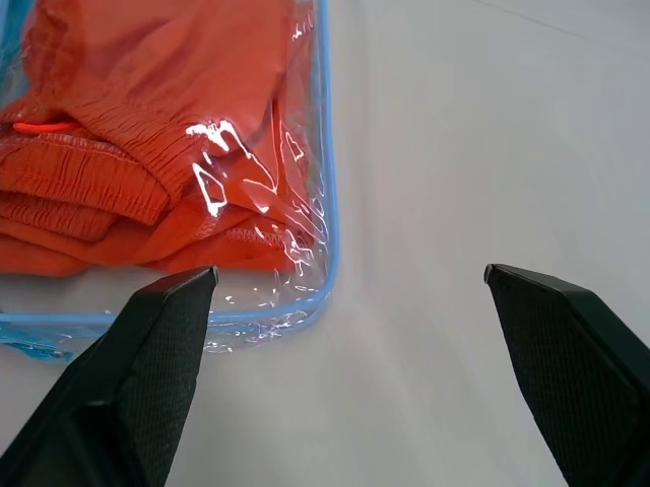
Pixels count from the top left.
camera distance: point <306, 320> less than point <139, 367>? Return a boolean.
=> false
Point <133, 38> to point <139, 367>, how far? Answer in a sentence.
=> I get 188mm.
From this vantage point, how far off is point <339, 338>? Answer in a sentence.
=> Its depth is about 182mm.
